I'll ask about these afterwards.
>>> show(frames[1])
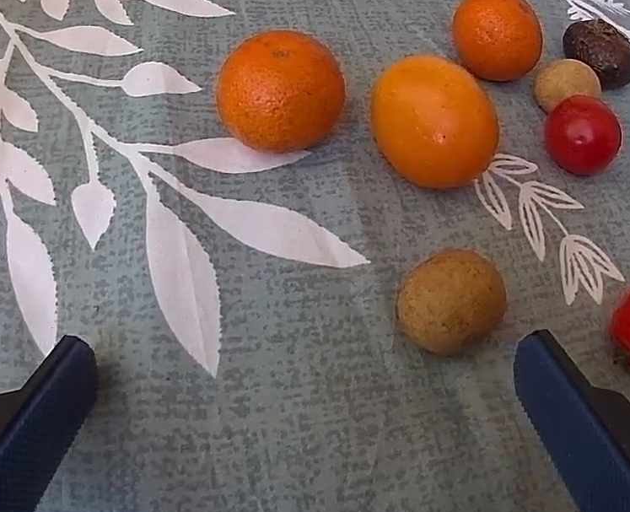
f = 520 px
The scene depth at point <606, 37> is 19.3 cm.
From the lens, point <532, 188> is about 16.7 cm away.
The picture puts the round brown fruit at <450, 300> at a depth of 12.0 cm.
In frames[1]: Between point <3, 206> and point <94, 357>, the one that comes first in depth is point <94, 357>.
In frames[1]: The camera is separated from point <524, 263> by 15.0 cm.
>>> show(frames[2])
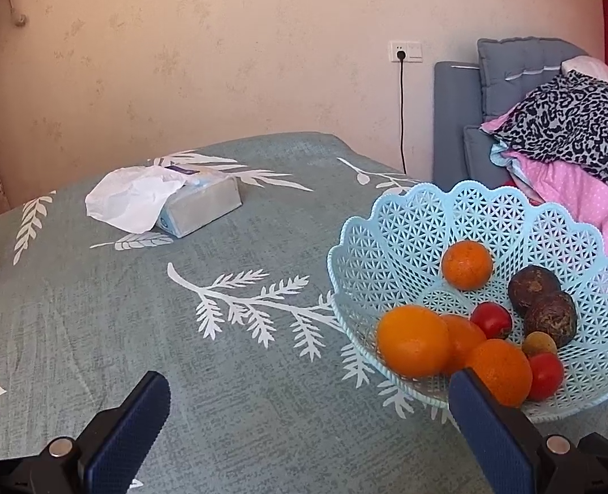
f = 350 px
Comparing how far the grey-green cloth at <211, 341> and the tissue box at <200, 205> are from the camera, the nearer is the grey-green cloth.
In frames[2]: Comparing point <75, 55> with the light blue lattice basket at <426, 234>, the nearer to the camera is the light blue lattice basket at <426, 234>.
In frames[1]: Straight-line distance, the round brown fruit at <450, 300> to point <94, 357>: 8.4 cm.
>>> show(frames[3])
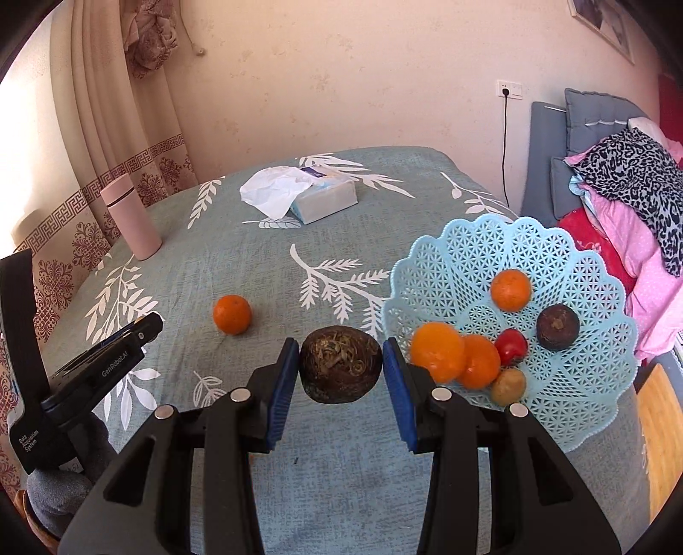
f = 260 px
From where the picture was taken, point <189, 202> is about 49.4 cm away.
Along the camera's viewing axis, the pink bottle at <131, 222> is 34.7 cm out.
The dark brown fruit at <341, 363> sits 10.8 cm from the camera.
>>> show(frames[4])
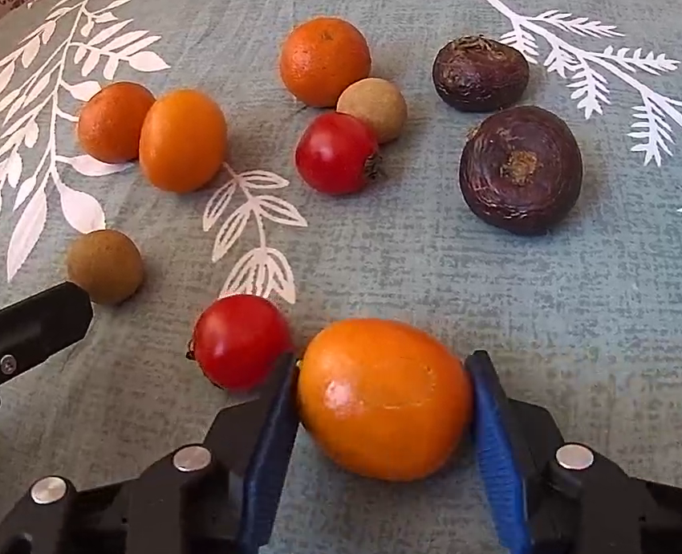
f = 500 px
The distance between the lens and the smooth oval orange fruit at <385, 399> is 10.0 cm.
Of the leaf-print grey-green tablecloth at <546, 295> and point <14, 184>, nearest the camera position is the leaf-print grey-green tablecloth at <546, 295>.
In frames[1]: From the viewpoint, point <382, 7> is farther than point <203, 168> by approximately 5.9 cm.
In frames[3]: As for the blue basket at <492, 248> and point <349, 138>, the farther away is point <349, 138>.
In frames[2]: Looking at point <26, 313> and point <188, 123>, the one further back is point <188, 123>.
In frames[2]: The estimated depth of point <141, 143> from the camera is 97.6 cm.
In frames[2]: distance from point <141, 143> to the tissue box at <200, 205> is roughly 79.1 cm
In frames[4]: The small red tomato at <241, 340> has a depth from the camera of 12.5 cm.
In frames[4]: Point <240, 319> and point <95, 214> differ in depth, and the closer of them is point <240, 319>.
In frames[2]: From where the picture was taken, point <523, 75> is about 121.3 cm away.
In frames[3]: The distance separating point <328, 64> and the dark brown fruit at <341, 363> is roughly 110.7 cm.
